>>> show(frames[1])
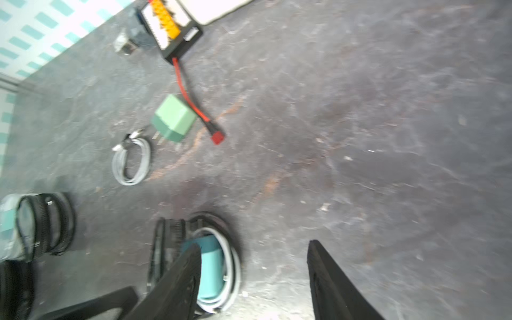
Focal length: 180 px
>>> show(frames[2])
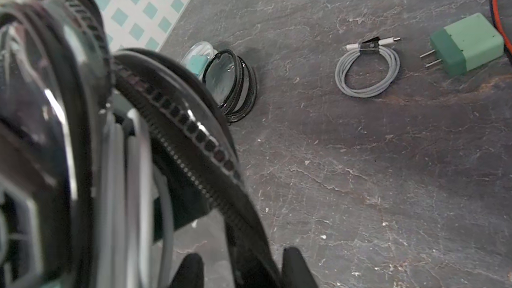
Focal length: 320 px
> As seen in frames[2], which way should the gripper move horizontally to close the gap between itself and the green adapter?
right
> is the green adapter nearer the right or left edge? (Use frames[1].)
left
